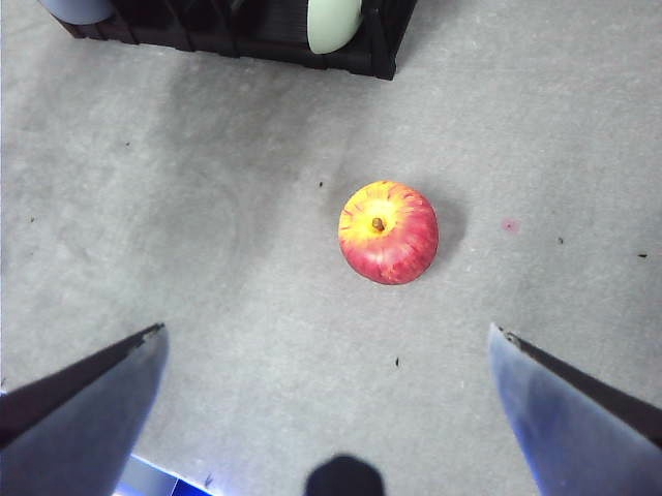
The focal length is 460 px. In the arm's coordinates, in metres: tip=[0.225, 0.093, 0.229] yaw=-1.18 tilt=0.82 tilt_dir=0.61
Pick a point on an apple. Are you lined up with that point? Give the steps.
Apple: at (389, 230)
Spot straight below the gripper: (406, 408)
Error right in the picture ≈ 0.000 m
Error up in the picture ≈ 0.107 m
Picture right, in the arm's axes = (cos(yaw), sin(yaw)) = (cos(-1.18), sin(-1.18)) = (0.381, -0.925)
Picture up, in the arm's axes = (-sin(yaw), cos(yaw)) = (0.925, 0.381)
Move = error right × picture right + error up × picture up = 0.000 × (0.381, -0.925) + 0.107 × (0.925, 0.381) = (0.099, 0.041) m
Target = tip + move = (0.225, 0.093) + (0.099, 0.041) = (0.324, 0.134) m
Distance to move = √(0.099² + 0.041²) = 0.107 m
Lined up (within 0.02 m)? 0.107 ≥ 0.02, so no
